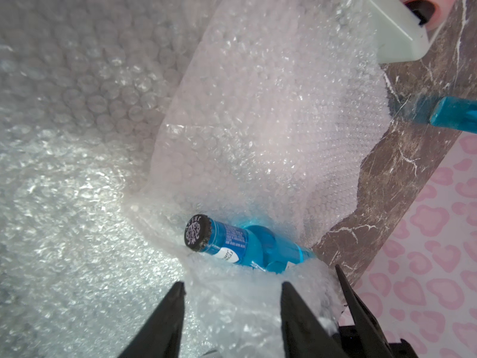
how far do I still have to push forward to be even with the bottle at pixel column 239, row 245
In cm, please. 7cm
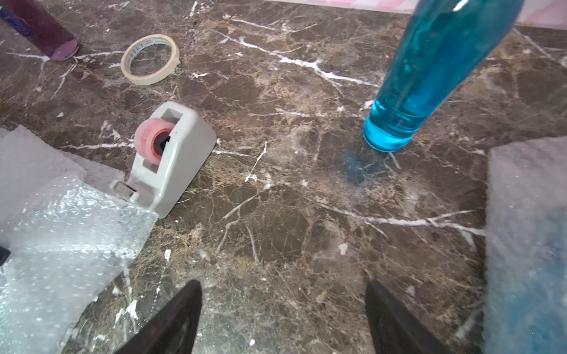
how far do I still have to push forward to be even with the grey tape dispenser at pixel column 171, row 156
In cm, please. 14cm
